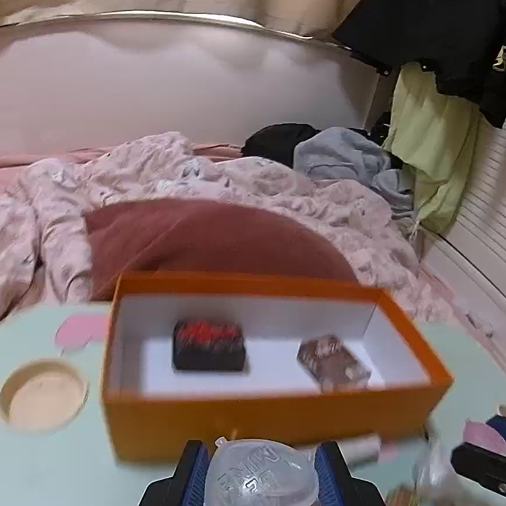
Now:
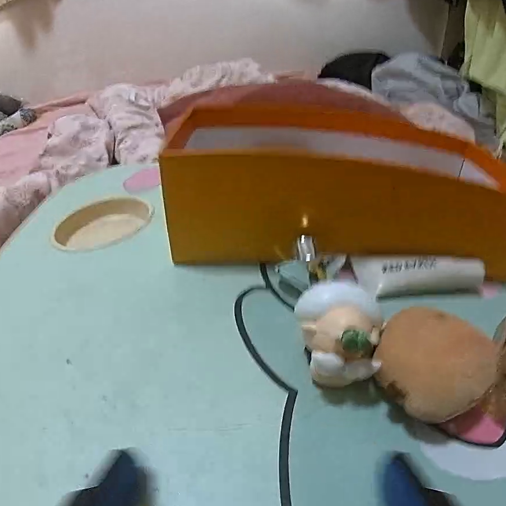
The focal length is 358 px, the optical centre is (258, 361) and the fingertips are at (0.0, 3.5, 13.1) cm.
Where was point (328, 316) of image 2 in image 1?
out of view
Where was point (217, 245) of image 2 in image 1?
[156, 449]
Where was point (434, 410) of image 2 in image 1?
out of view
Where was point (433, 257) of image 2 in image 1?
[336, 444]
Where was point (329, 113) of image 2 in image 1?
[251, 278]
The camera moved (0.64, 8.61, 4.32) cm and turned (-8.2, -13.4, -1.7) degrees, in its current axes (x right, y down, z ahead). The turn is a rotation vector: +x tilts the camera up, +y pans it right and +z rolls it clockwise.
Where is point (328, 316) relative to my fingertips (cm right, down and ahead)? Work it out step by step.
In image 1: out of view, so can't triangulate
Depth ≈ 13.0 cm
Right of the camera = (x - centre x) * depth / focal length = (328 - 258) * 13.0 / 358 = 2.5 cm
Down from the camera = (y - centre y) * depth / focal length = (316 - 361) * 13.0 / 358 = -1.6 cm
Offset = (right, down, depth) - fingertips = (2.5, -1.6, 13.0) - (0.0, 3.5, 13.1) = (2.5, -5.1, -0.1) cm
Between the fingers? no
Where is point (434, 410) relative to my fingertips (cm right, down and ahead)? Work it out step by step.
In image 1: out of view, so can't triangulate
Depth ≈ 11.6 cm
Right of the camera ≈ 6.3 cm
Down from the camera ≈ 1.7 cm
Offset = (right, down, depth) - fingertips = (6.3, 1.7, 11.6) - (0.0, 3.5, 13.1) = (6.3, -1.8, -1.5) cm
Between the fingers? no
